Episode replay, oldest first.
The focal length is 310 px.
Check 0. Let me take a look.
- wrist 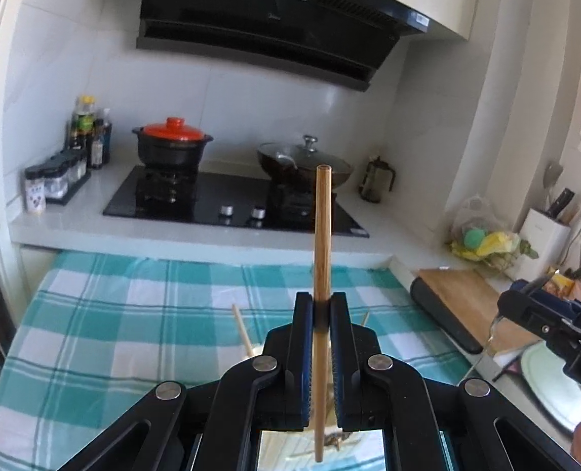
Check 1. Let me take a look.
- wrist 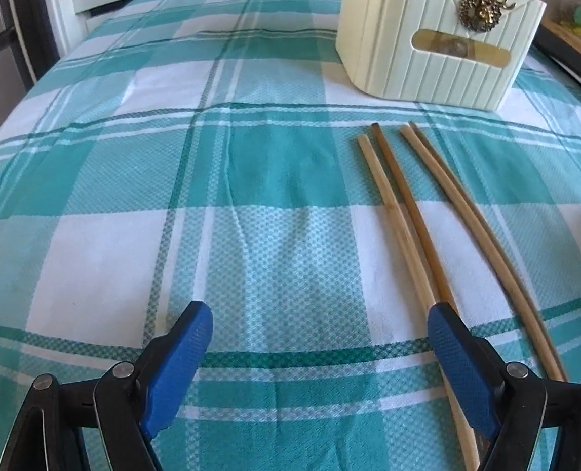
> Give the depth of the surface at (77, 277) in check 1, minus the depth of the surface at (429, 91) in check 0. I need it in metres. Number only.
-0.885
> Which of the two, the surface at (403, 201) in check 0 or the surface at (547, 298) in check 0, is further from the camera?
surface at (403, 201) in check 0
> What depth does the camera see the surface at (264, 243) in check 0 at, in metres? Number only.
0.757
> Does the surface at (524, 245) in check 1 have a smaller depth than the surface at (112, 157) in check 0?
yes
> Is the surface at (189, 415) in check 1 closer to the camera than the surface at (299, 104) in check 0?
yes
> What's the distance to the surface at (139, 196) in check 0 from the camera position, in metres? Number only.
0.812
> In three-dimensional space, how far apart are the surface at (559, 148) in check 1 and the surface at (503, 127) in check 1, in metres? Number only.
0.075
